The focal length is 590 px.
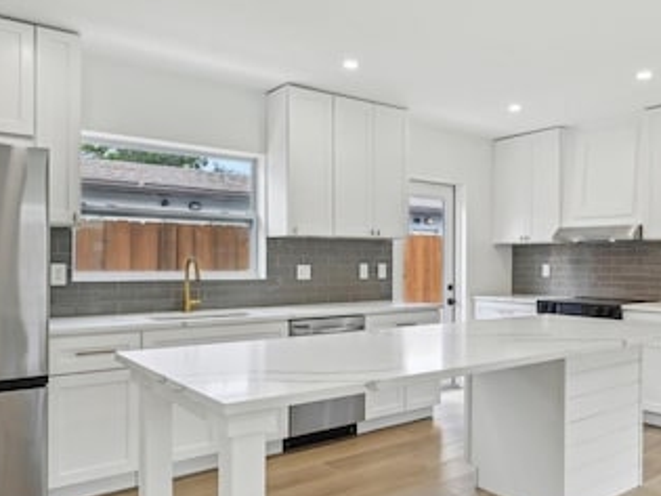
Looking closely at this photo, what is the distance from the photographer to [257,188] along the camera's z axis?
4.35 meters

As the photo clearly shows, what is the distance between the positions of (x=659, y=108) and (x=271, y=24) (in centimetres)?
305

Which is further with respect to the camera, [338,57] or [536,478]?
[338,57]

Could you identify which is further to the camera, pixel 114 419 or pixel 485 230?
pixel 485 230

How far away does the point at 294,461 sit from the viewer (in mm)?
3585

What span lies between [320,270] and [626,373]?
2.36m

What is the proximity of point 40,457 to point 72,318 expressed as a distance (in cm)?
90

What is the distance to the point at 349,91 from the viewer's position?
4.25 m

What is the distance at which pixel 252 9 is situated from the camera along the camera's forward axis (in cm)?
291

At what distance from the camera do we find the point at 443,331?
283 cm

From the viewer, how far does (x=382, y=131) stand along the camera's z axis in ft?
14.8

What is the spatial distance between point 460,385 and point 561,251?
5.30 ft

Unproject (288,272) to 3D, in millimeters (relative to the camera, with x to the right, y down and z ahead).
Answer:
(-291, 184, 4430)

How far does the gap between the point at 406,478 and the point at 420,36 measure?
95.9 inches

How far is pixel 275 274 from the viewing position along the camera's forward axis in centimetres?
436

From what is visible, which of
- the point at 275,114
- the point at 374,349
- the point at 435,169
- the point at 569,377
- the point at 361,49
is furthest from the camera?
the point at 435,169

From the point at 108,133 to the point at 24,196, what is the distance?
1.02 metres

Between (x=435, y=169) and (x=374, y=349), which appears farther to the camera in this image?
(x=435, y=169)

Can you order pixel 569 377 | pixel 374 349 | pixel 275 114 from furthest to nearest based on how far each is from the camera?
pixel 275 114
pixel 569 377
pixel 374 349

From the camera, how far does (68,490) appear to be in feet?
9.98

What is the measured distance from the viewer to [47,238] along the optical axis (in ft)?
9.45

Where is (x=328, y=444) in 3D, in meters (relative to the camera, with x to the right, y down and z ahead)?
(0.00, 1.30, 3.90)

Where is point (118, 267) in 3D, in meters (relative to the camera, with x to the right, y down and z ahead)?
(-1.29, 0.13, 3.79)
